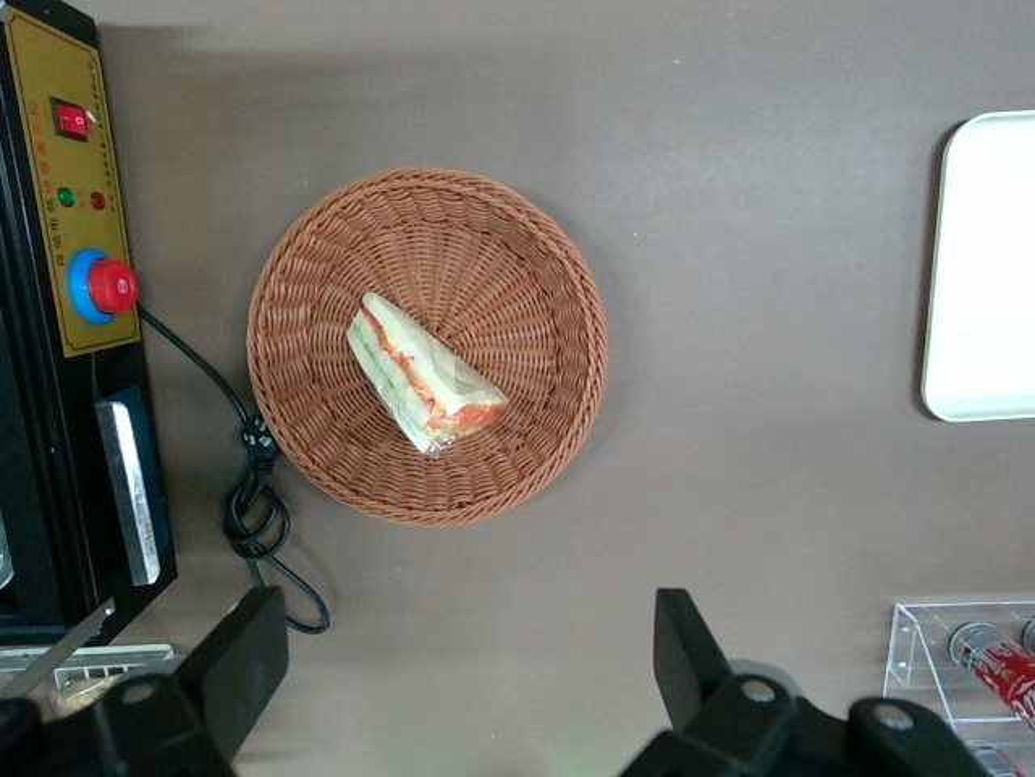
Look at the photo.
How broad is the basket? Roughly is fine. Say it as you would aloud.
twenty-nine centimetres
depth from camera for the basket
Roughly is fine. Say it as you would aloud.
fifty-three centimetres
